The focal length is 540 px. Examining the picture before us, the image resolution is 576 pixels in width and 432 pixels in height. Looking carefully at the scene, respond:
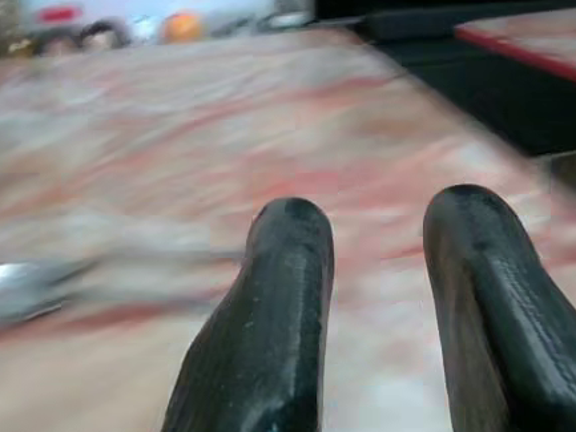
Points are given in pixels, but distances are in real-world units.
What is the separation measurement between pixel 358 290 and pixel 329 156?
0.626 ft

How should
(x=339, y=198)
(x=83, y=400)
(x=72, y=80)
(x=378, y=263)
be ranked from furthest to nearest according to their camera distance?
(x=72, y=80) → (x=339, y=198) → (x=378, y=263) → (x=83, y=400)

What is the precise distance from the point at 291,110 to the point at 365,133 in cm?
10.7

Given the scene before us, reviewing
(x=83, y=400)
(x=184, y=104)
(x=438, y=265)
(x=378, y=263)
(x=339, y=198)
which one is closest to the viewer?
(x=438, y=265)

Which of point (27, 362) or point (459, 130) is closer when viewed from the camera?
point (27, 362)

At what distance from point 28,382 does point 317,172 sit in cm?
25.3

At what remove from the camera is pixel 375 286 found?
307mm

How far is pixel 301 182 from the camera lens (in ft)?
1.41

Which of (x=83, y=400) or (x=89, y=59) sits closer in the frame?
(x=83, y=400)

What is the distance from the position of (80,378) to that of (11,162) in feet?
1.05

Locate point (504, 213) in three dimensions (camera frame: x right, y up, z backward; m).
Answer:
(0.036, 0.000, -0.087)

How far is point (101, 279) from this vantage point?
33.9 cm

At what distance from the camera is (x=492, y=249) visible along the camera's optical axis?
0.07m

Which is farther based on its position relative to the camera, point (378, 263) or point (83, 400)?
point (378, 263)

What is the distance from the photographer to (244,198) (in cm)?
41.5

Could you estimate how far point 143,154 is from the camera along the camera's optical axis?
1.673ft

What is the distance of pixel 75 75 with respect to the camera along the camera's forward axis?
2.826ft

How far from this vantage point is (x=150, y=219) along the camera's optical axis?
399 millimetres

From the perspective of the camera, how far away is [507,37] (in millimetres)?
848

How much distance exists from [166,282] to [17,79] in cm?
68.9

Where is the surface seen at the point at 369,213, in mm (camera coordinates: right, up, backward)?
(58, 2, -377)

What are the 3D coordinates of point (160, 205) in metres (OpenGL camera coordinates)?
(-0.095, 0.008, -0.419)

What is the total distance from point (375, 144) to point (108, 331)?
28.4cm
